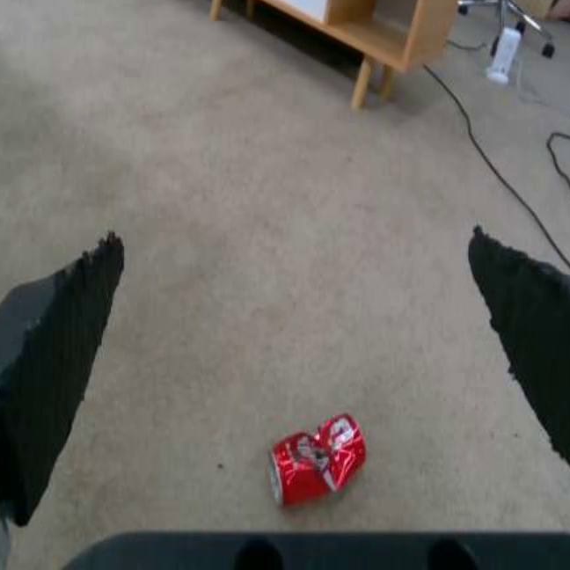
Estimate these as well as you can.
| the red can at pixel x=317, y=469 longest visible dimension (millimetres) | 127 |
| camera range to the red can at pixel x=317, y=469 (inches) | 20.9 |
